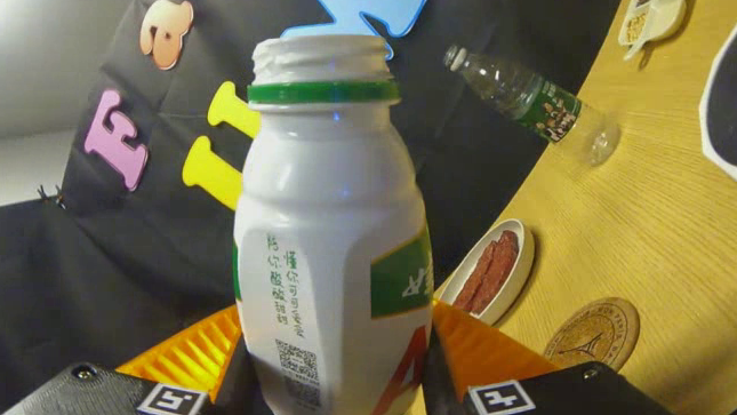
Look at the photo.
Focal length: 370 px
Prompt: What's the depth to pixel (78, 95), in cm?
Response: 158.5 cm, roughly.

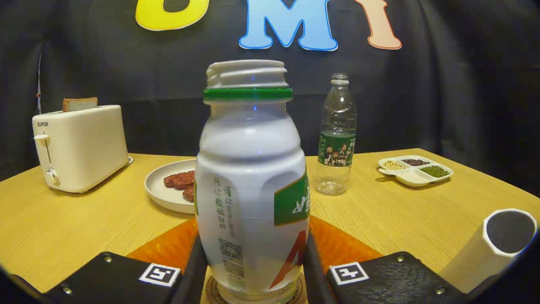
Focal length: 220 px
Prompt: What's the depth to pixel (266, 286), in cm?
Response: 10.2 cm, roughly.

